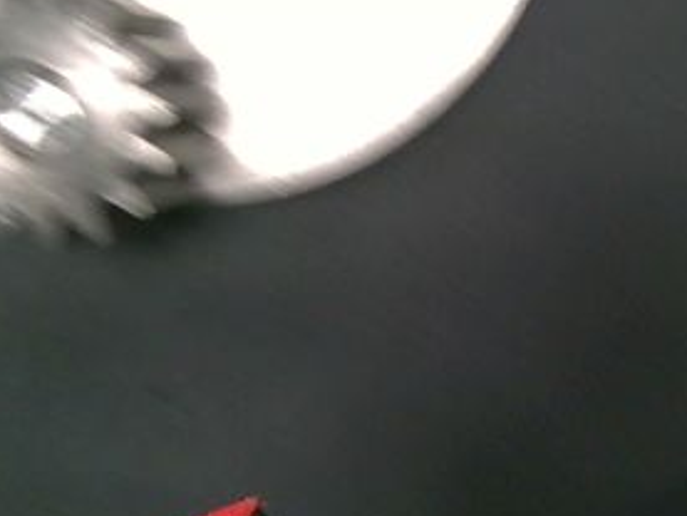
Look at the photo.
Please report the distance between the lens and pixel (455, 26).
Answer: 6.5 in
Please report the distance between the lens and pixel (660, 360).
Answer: 6.8 in
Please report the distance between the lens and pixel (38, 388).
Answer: 7.8 in
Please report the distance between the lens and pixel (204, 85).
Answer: 6.9 in
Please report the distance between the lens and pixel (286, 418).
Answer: 7.5 in
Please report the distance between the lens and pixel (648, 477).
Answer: 7.0 in
